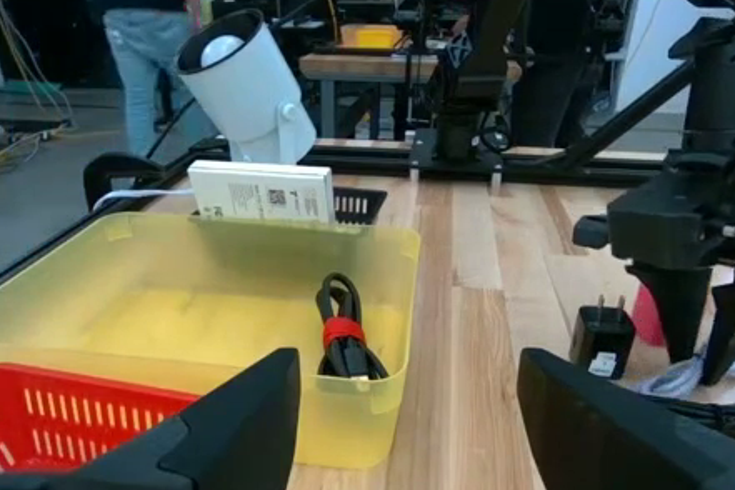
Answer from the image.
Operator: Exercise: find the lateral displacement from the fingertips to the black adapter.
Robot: Right by 14.4 cm
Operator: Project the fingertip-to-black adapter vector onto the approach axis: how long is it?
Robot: 22.0 cm
